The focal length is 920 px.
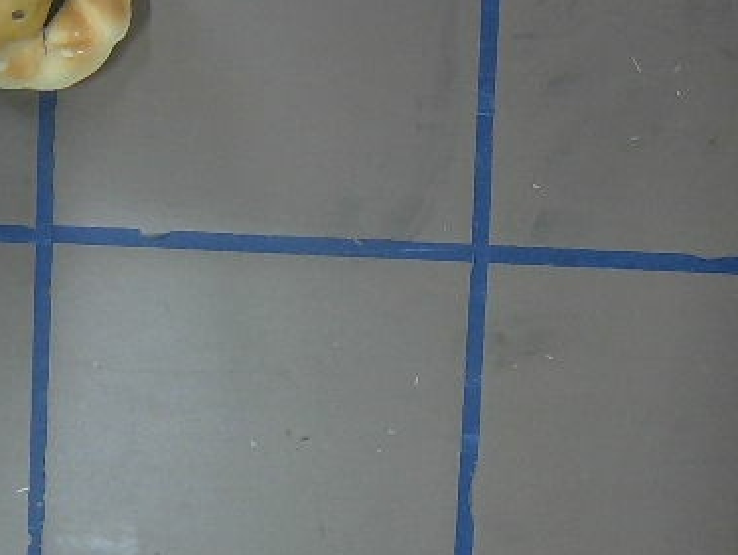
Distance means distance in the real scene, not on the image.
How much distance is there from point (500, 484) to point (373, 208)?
0.555ft

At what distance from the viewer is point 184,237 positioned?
0.518 meters

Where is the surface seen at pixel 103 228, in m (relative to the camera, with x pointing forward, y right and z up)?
(0.522, -0.148, 0.028)

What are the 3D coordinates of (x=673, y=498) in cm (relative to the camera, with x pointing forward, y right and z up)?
(50.1, 16.9, -12.3)

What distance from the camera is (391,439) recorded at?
514 millimetres

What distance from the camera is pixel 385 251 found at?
0.507m

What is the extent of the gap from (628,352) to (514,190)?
109 mm

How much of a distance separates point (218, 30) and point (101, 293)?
0.525 feet

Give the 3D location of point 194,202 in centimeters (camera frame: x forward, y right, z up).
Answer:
(51.6, -9.7, 4.2)

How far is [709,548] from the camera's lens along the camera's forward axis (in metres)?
0.501

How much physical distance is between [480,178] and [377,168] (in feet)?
0.186

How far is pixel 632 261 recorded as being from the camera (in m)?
0.495

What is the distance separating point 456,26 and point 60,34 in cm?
20.9

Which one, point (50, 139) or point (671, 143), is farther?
point (50, 139)

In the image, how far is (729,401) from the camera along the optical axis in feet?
1.624

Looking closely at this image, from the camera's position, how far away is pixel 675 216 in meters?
0.491

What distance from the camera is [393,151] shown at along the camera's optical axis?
0.503 meters

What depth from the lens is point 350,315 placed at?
0.511 metres

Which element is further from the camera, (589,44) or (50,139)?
(50,139)

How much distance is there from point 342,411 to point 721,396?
210 mm
